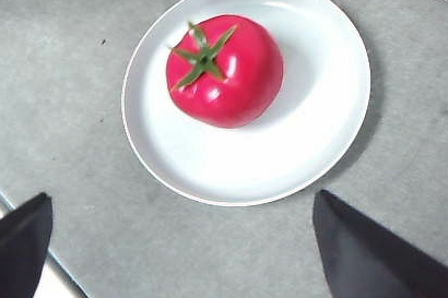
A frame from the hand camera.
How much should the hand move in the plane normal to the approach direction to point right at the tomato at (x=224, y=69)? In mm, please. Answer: right 27, down 33
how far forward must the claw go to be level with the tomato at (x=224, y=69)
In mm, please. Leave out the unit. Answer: 203
